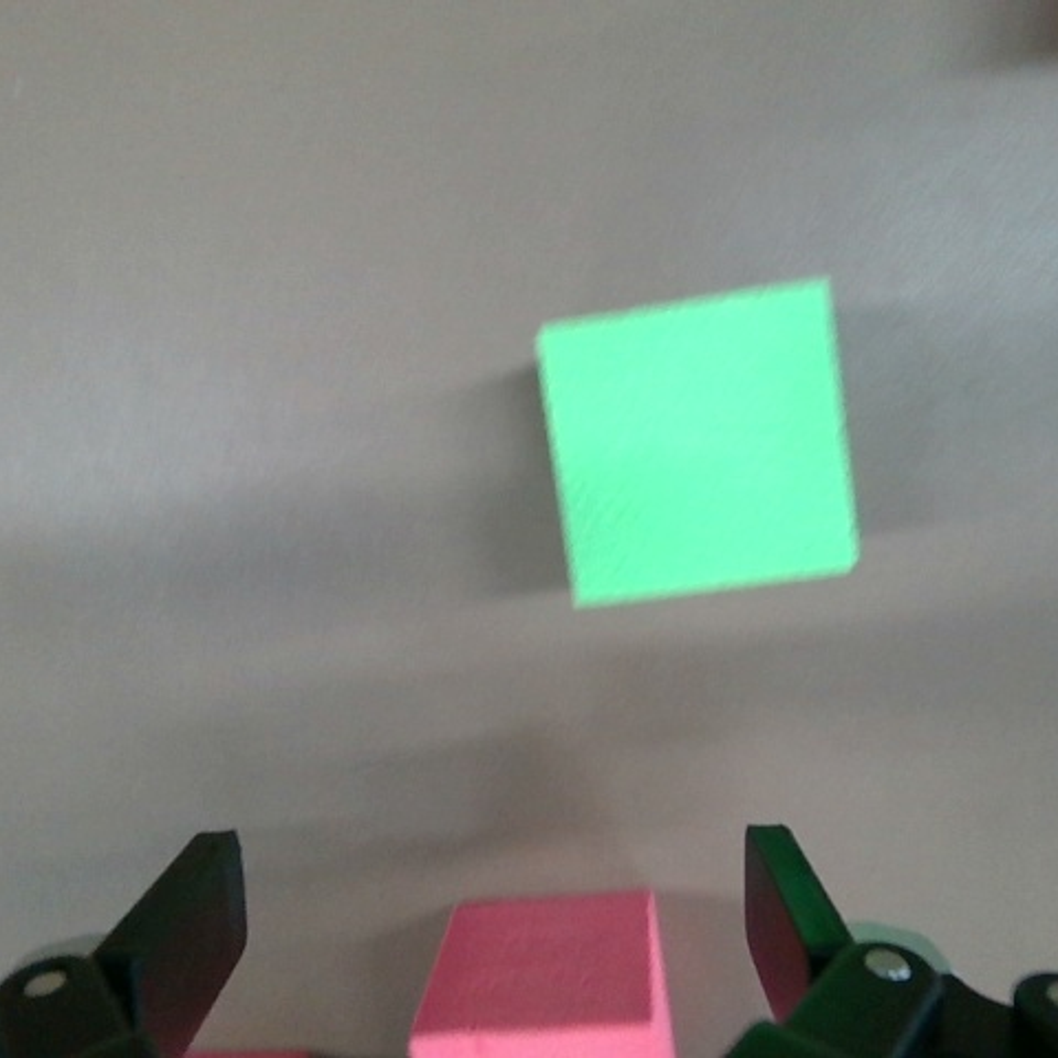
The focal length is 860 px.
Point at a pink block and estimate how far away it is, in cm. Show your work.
Pixel: (558, 975)
Opposite edges: (433, 974), (664, 974)
Apparent size = 664 - 433 = 231 px
Actual size ~ 6.3 cm
Depth = focal length * actual size / apparent size = 860 * 6.3 / 231 = 23.5 cm
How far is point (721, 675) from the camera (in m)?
0.25
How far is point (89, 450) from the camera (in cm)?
25.9
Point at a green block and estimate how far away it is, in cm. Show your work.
Pixel: (695, 413)
Opposite edges: (554, 464), (843, 425)
Apparent size = sqrt((843 - 554)**2 + (464 - 425)**2) = 292 px
Actual size ~ 6.1 cm
Depth = focal length * actual size / apparent size = 860 * 6.1 / 292 = 18.0 cm
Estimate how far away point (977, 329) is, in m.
0.23
